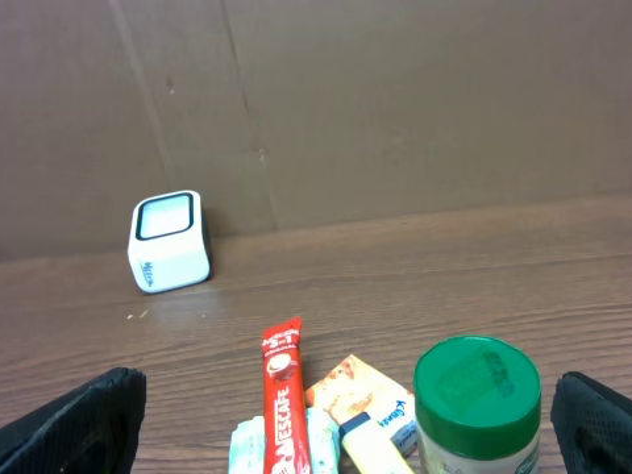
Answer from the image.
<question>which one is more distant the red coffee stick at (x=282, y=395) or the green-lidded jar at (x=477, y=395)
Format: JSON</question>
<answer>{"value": "red coffee stick"}</answer>
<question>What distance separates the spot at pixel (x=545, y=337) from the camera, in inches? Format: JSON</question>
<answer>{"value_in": 13.4}</answer>
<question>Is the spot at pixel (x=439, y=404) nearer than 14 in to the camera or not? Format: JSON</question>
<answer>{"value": true}</answer>
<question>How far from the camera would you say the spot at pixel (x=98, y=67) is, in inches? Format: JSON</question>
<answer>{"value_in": 23.3}</answer>
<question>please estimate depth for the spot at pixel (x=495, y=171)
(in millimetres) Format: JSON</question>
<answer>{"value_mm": 568}</answer>
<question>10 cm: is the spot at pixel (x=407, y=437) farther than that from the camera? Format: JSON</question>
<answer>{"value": true}</answer>
